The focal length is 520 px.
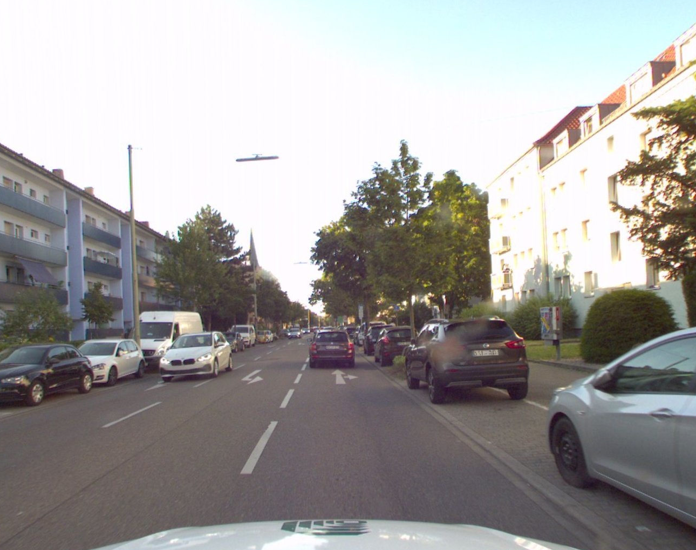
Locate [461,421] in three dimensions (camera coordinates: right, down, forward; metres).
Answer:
(1.73, 2.25, 8.06)

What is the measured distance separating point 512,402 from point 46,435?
790 cm

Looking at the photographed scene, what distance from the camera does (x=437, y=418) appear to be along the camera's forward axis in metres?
8.38

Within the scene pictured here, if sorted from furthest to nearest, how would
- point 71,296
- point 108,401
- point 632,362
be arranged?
point 71,296, point 108,401, point 632,362

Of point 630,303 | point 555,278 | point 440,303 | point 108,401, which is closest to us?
point 108,401

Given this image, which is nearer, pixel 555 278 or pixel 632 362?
pixel 632 362

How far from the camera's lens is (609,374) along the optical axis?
4.34 meters

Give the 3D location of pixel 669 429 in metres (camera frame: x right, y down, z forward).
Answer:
(2.05, 0.99, 3.42)

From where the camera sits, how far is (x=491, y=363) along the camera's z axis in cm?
952

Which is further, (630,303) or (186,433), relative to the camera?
(630,303)

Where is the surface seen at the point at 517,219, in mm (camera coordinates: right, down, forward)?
(11828, -3700, 38303)

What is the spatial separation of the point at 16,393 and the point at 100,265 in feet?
112

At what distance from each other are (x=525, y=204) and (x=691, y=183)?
2468cm

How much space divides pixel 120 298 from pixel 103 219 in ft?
23.3

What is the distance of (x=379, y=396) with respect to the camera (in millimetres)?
10992

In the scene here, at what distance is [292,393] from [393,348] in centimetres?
815

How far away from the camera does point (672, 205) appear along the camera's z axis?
38.6 feet

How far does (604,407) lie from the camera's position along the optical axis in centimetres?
422

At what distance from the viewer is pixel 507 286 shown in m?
39.5

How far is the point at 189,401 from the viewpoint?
10.8 m

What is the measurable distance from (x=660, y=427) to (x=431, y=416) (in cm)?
522

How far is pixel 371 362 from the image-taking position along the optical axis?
22006mm

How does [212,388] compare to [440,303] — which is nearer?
[212,388]
